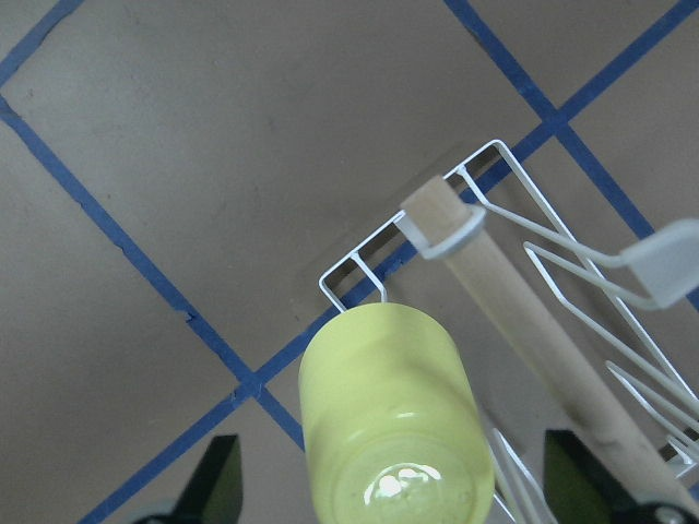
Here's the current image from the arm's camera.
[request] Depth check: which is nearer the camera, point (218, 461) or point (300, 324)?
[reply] point (218, 461)
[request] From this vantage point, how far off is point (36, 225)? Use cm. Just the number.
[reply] 30.7
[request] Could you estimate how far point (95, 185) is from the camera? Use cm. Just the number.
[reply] 30.3
